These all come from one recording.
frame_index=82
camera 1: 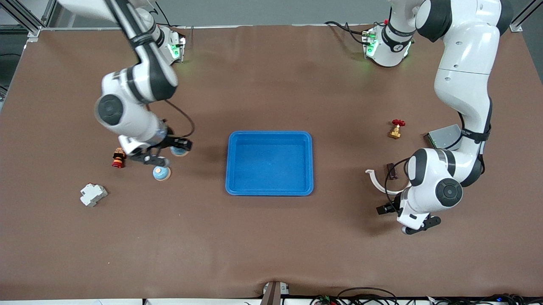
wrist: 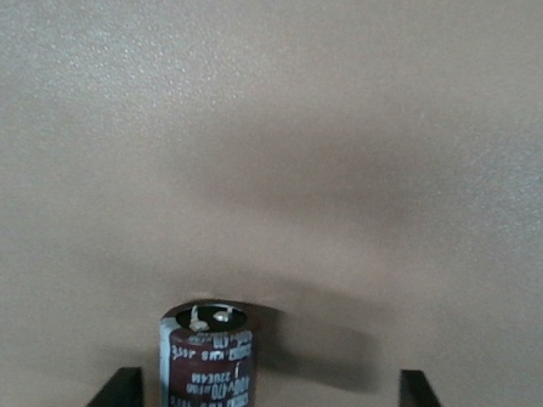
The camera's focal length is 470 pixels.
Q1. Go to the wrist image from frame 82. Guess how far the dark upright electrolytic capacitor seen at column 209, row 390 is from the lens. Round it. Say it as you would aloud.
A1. thirteen centimetres

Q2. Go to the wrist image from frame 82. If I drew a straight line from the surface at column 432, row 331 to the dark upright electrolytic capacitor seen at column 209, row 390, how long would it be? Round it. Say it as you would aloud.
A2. eight centimetres

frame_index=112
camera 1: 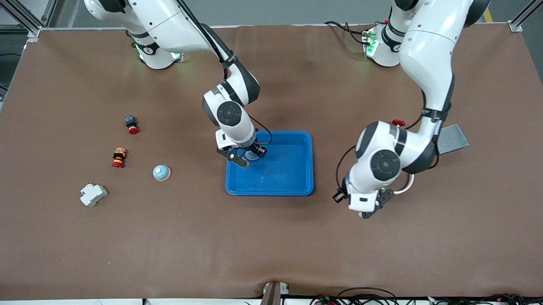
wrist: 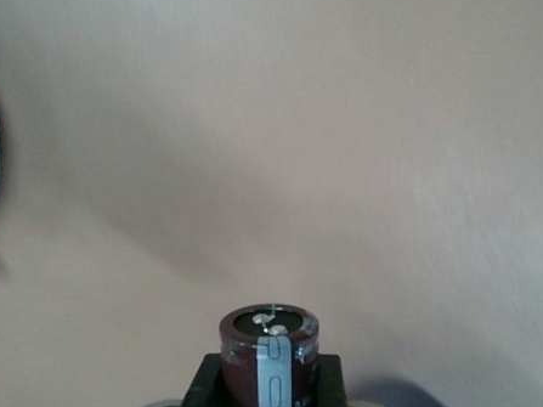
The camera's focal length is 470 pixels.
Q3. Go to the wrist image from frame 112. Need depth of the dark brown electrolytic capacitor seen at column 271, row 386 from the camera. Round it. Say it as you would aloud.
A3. thirteen centimetres

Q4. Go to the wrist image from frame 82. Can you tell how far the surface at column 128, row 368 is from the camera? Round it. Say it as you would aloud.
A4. fifteen centimetres

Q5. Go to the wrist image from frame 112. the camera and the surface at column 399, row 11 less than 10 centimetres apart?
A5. no

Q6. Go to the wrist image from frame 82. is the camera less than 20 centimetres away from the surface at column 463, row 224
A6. yes

